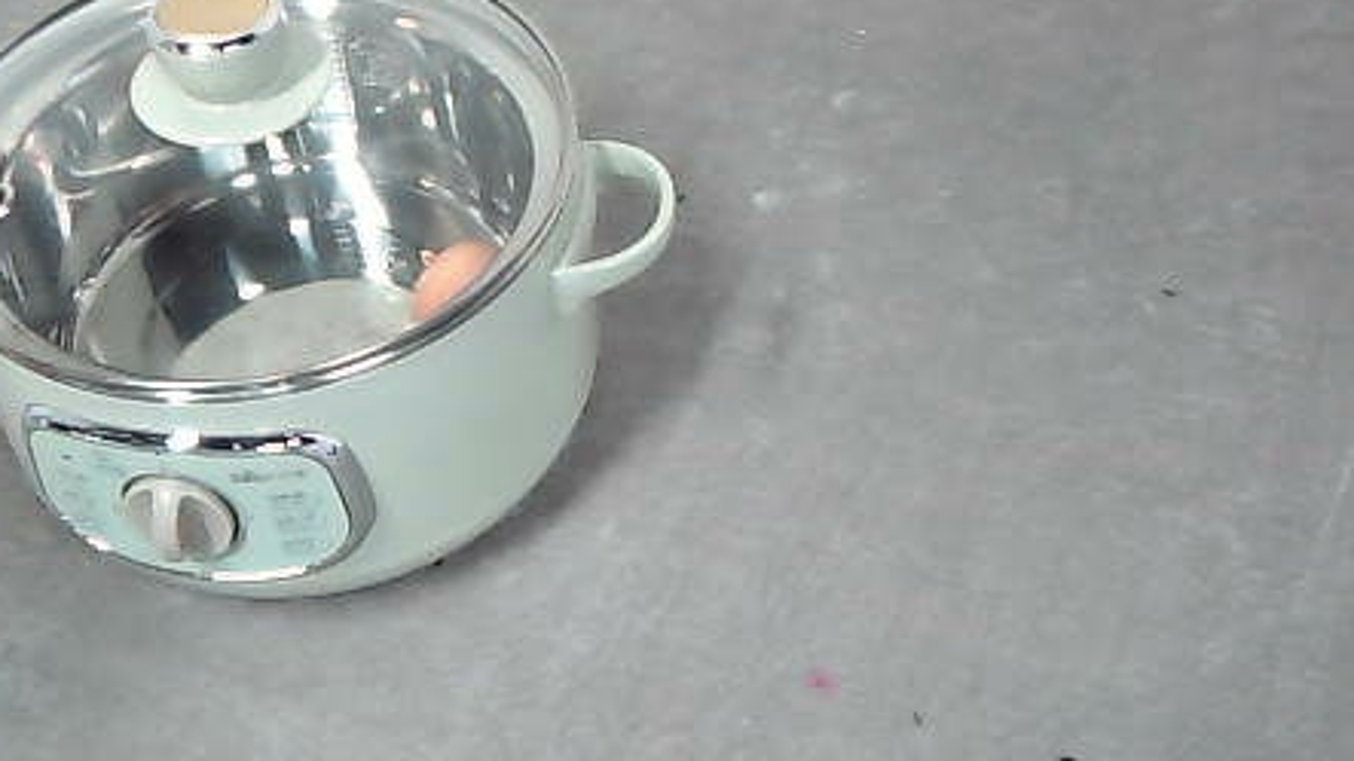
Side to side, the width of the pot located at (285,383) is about 10 inches.
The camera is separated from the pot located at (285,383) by 17 inches.
